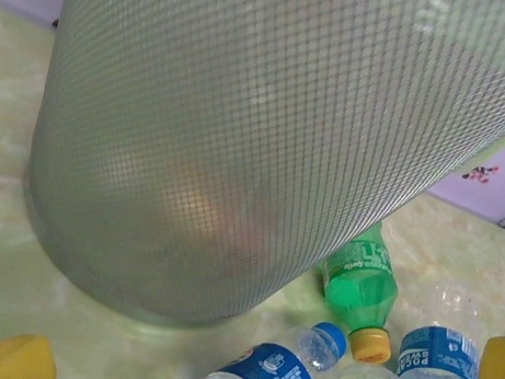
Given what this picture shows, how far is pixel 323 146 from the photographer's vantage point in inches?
6.53

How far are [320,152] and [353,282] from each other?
0.721ft

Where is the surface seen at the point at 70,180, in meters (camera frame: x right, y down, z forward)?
(-0.097, -0.005, 0.230)

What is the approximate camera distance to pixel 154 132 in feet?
0.596

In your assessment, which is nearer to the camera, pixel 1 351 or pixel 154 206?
pixel 1 351

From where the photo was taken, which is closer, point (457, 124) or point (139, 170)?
point (457, 124)

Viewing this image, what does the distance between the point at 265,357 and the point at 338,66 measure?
0.180m

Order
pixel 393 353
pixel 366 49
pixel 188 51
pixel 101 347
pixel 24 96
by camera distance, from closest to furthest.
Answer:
1. pixel 366 49
2. pixel 188 51
3. pixel 101 347
4. pixel 24 96
5. pixel 393 353

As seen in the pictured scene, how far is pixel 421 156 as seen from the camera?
172mm

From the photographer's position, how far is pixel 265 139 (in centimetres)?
16.8

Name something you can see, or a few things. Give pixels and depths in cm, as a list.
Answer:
- bin (272, 132): 16.4 cm

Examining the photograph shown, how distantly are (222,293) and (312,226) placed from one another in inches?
3.34

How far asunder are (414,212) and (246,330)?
365 mm

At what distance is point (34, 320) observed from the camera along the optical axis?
0.243 meters

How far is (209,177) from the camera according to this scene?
18.7 cm

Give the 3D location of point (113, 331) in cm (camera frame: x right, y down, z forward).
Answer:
(-8.5, 8.7, 26.3)

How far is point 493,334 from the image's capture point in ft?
1.668

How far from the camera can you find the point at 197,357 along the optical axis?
0.283m
